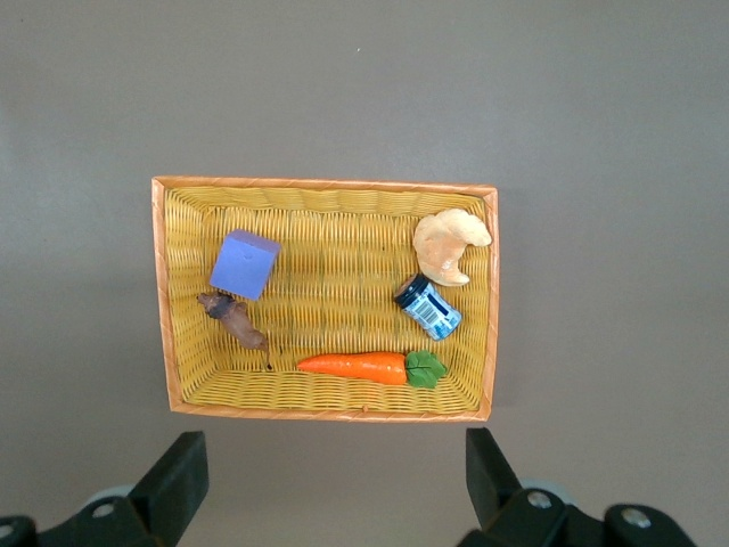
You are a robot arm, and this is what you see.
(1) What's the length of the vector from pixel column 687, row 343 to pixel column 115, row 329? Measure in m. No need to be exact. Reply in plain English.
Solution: The distance of pixel column 687, row 343 from pixel column 115, row 329 is about 0.77 meters.
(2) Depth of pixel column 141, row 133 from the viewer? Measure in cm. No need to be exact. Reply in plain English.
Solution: Looking through the camera, pixel column 141, row 133 is about 55 centimeters away.
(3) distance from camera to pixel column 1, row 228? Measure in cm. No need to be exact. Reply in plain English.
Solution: In this image, the depth of pixel column 1, row 228 is roughly 57 centimeters.
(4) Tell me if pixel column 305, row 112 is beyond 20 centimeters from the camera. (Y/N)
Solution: Y
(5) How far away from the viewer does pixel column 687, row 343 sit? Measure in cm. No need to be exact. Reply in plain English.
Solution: The depth of pixel column 687, row 343 is 59 centimeters.
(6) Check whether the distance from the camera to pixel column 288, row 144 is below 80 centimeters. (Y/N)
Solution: Y
